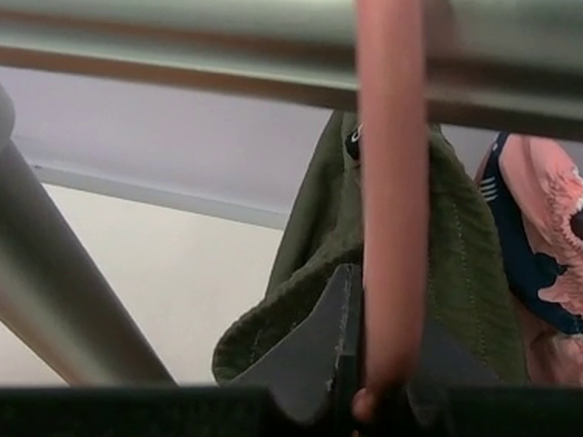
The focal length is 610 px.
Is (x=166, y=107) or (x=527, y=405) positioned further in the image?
(x=166, y=107)

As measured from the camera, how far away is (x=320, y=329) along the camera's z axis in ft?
0.341

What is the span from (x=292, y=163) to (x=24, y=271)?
515 millimetres

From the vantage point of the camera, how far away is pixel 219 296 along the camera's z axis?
64.0cm

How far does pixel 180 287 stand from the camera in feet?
2.143

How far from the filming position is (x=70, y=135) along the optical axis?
72.2 cm

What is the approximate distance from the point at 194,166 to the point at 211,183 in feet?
0.095

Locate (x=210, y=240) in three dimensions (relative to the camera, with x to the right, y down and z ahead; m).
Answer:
(-0.087, 0.024, 0.687)

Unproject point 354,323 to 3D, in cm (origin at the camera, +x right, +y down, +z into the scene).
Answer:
(1.1, 1.8, 10.7)

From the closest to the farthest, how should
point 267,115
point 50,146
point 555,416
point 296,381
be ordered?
point 555,416 → point 296,381 → point 267,115 → point 50,146

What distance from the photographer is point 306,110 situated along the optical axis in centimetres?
55.1

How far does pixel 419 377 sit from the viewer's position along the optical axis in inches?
3.26

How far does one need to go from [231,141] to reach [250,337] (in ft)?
1.437

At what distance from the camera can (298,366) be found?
0.089 meters

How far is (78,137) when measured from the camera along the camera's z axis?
2.362ft

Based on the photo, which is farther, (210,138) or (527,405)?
(210,138)

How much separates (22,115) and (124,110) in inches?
5.92
